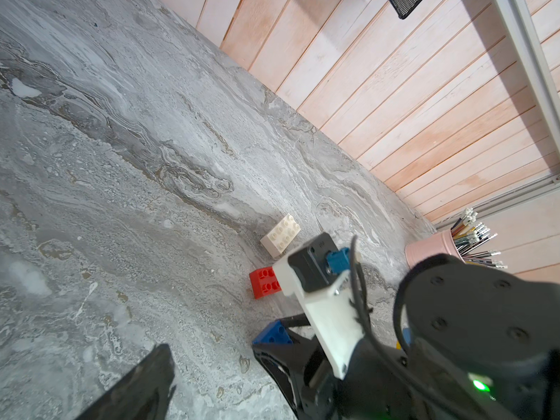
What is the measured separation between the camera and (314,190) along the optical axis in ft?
1.538

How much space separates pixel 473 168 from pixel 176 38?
0.782 meters

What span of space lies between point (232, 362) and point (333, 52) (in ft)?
1.711

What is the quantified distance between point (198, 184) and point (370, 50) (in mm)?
416

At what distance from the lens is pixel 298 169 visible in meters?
0.465

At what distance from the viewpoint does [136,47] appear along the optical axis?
355 millimetres

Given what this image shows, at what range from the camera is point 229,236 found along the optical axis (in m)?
0.312

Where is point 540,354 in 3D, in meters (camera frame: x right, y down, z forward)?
(0.097, 0.050, 0.083)

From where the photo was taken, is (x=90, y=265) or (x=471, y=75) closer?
(x=90, y=265)

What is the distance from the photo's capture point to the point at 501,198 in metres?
0.714

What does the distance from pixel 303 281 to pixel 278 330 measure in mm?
106

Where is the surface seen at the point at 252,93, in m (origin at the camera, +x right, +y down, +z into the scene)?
(-0.054, -0.214, 0.479)

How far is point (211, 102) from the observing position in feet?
1.307

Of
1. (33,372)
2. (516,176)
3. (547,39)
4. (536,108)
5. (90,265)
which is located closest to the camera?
(33,372)

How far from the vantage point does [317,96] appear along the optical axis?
0.538 metres

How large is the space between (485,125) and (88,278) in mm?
793

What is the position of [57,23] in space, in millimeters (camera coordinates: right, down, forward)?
(-262, -208, 300)

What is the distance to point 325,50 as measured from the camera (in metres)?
0.475

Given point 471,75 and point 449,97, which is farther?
point 449,97

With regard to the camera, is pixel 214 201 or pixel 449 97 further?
pixel 449 97

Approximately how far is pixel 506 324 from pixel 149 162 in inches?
13.07

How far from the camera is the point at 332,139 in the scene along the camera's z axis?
0.616m

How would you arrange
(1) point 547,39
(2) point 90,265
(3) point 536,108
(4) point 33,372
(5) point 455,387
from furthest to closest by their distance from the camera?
(3) point 536,108 → (1) point 547,39 → (2) point 90,265 → (4) point 33,372 → (5) point 455,387
